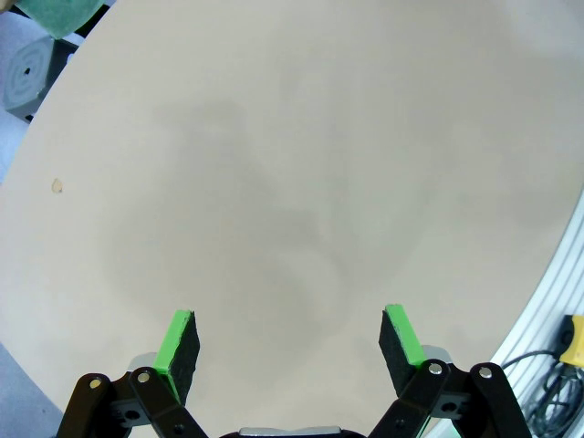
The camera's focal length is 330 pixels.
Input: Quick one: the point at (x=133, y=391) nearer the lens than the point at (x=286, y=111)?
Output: Yes.
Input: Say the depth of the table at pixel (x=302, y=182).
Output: About 29.7 cm.
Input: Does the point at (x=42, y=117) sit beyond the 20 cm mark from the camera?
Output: Yes.
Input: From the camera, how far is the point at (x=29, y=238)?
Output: About 31.2 cm.
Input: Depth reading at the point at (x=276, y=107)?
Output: About 29.8 cm.
